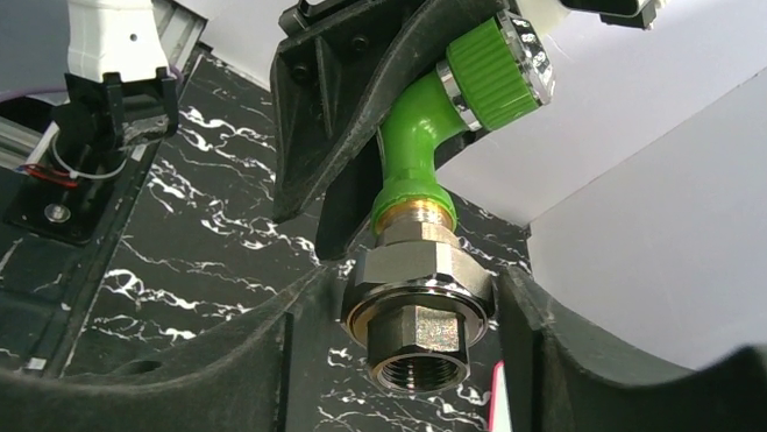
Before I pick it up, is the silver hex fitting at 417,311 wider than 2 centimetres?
yes
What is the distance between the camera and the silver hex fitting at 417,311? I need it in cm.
12.4
